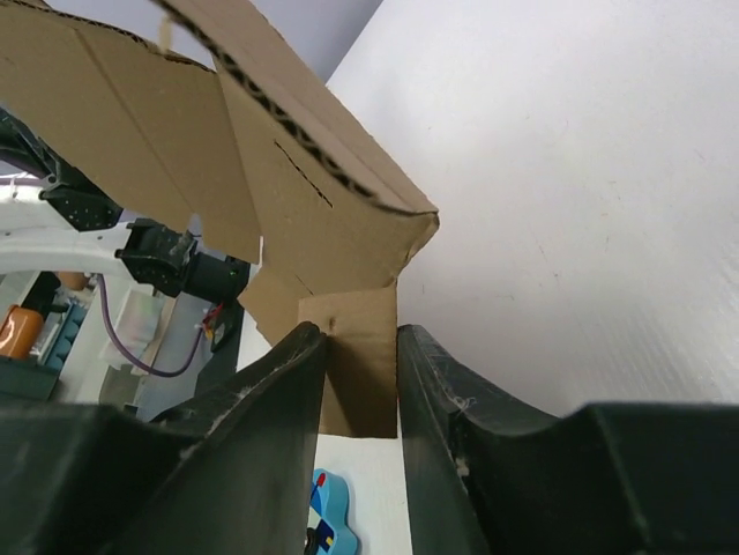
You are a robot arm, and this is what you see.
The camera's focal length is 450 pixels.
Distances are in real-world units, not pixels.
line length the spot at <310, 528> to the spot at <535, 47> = 33.4cm
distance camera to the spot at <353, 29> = 68.9cm
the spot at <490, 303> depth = 24.5cm
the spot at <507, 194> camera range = 26.6cm
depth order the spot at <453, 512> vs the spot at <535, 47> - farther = the spot at <535, 47>
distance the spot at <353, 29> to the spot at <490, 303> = 59.7cm
